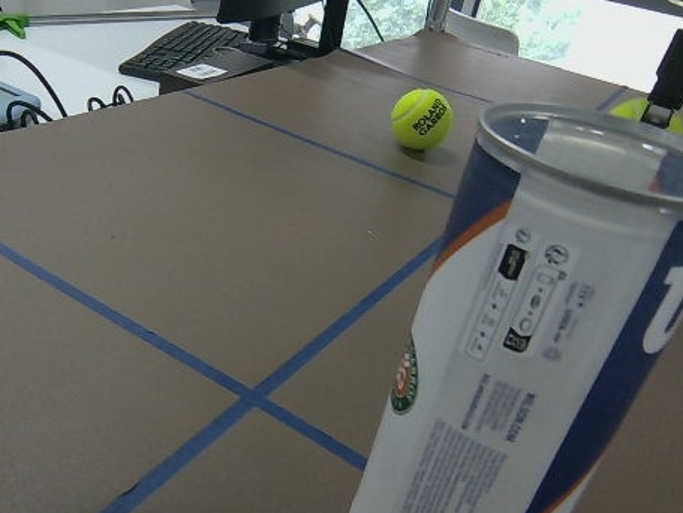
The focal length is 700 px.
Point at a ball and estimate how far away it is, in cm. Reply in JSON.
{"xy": [421, 116], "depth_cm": 77.4}
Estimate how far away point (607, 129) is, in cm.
23.1
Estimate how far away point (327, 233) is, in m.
0.595
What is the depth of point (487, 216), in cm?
19.9
